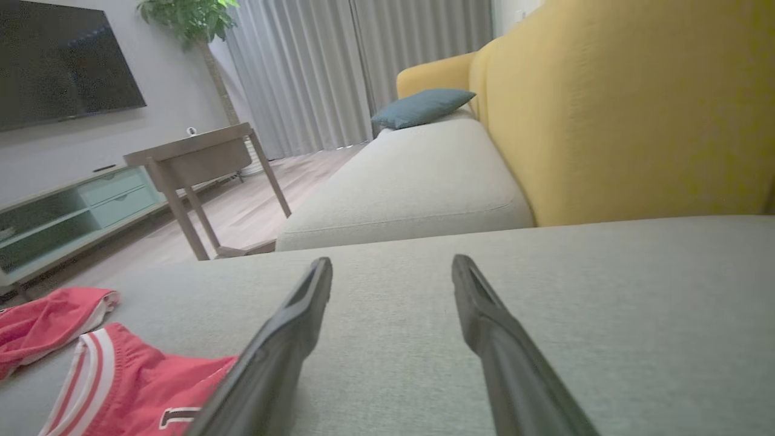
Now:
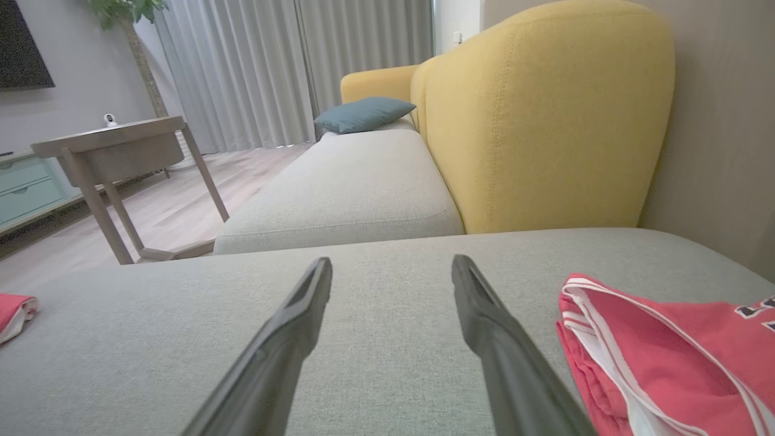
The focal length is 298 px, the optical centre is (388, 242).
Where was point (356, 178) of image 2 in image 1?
[412, 171]
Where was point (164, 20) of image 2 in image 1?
[234, 37]
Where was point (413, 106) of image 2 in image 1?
[472, 95]
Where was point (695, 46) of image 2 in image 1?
out of view
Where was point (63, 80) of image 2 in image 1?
[153, 100]
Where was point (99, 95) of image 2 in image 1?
[183, 111]
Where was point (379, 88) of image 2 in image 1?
[436, 80]
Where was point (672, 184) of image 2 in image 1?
out of view
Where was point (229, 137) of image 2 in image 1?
[294, 142]
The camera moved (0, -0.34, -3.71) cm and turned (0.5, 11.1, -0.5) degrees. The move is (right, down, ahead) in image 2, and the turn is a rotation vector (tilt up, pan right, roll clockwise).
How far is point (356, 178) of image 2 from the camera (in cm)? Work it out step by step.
Match in image 1: (412, 171)
Lens distortion: small
With the camera's turn undone = (412, 171) rotated by (-0.5, -11.1, 0.5) degrees = (355, 173)
Parallax in y = 173 − 178 = -5 px, too small to triangulate
Depth by eye ≈ 79.2 cm
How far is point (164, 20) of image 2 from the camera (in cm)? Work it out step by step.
Match in image 1: (234, 37)
Lens distortion: too large to triangulate
Depth by eye ≈ 307.9 cm
